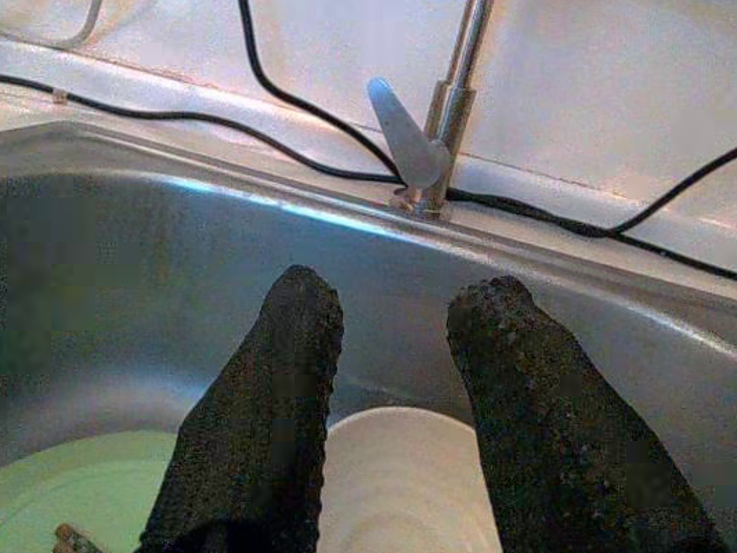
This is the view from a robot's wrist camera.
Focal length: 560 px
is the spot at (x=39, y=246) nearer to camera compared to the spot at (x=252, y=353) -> no
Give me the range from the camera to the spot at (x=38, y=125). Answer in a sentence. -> The image puts the spot at (x=38, y=125) at a depth of 14.1 inches.
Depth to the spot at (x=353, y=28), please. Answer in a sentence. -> As far as I can tell, the spot at (x=353, y=28) is 15.5 inches from the camera.
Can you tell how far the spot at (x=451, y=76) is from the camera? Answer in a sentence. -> The camera depth at the spot at (x=451, y=76) is 13.5 inches.
